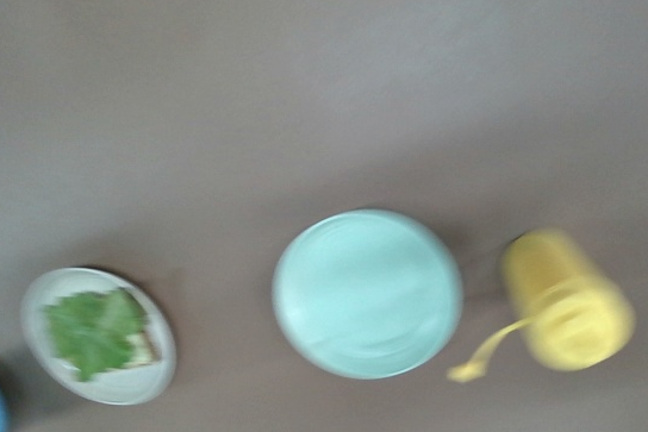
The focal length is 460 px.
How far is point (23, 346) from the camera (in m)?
0.643
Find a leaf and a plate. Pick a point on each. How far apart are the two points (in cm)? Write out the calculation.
Leaf: at (89, 324), depth ~ 59.0 cm
Plate: at (135, 386), depth ~ 61.9 cm
Gap in the image plane ~ 9.7 cm
Depth gap = 61.9 - 59.0 = 2.9 cm
Straight-line distance = sqrt(gap in the image plane**2 + depth gap**2) = sqrt(9.7**2 + 2.9**2) = 10.1 cm
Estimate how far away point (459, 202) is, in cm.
47.5
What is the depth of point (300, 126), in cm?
47.1
